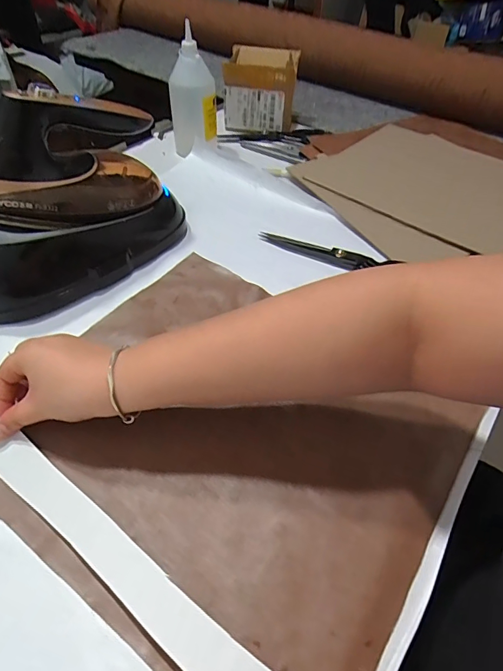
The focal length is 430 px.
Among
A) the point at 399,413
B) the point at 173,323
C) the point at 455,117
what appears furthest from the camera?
the point at 455,117

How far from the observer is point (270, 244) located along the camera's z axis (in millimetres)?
610

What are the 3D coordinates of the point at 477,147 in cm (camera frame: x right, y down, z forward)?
(43.1, -35.9, 81.4)

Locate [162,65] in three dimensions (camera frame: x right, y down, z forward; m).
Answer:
(-0.238, -0.721, 1.138)

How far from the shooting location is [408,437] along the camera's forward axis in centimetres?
41.4

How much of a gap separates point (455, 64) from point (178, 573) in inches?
37.74

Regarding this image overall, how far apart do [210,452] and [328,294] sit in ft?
0.609

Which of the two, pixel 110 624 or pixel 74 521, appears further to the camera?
pixel 74 521

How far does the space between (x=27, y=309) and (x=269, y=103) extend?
0.597m

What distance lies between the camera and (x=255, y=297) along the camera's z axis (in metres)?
0.539

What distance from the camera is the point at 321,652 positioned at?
29.7cm

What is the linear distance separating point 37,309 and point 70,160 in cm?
17.6

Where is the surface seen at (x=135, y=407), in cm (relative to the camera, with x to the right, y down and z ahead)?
(-9.5, 5.9, 34.8)

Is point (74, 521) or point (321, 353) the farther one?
point (74, 521)

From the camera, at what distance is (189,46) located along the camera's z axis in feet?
2.210

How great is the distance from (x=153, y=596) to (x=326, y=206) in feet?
1.822

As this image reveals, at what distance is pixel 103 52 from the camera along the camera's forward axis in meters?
1.138

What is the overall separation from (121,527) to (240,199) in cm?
53.2

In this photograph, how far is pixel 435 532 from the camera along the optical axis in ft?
1.176

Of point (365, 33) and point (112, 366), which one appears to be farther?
point (365, 33)

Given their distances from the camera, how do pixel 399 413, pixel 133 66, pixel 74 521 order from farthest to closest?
pixel 133 66 > pixel 399 413 > pixel 74 521

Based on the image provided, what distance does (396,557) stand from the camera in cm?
34.0

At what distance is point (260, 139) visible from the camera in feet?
2.711
